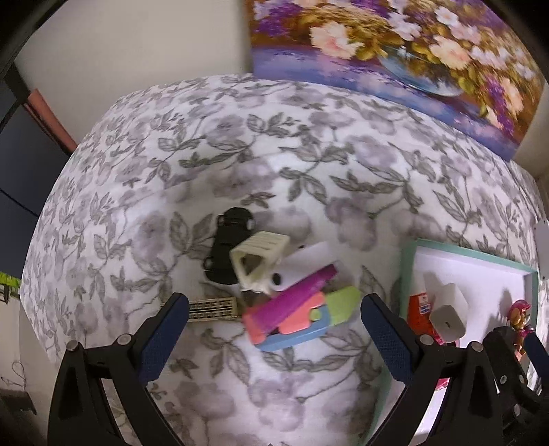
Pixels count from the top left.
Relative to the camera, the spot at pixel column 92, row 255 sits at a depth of 22.4cm.
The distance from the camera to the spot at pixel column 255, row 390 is 15.5cm.
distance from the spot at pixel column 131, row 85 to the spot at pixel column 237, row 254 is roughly 66.7cm
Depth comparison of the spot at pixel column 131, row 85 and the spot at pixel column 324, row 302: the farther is the spot at pixel column 131, row 85.
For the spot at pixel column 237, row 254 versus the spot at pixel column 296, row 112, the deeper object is the spot at pixel column 296, row 112.
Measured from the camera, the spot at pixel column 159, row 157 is 27.3cm away.
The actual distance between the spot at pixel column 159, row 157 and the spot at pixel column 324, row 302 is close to 30.0cm.
